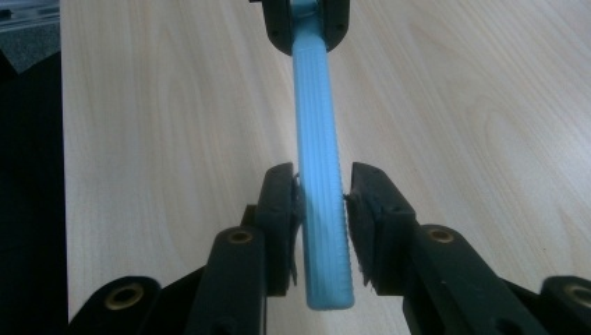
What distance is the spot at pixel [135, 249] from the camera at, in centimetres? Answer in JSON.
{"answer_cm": 15.3}
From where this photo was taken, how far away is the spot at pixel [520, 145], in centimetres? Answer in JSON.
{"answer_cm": 18.7}
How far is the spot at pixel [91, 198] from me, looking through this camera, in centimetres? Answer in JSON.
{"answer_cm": 16.2}
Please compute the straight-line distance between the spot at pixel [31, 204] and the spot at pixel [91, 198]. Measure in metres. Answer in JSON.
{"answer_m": 0.049}
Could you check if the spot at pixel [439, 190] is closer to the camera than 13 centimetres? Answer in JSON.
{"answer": false}
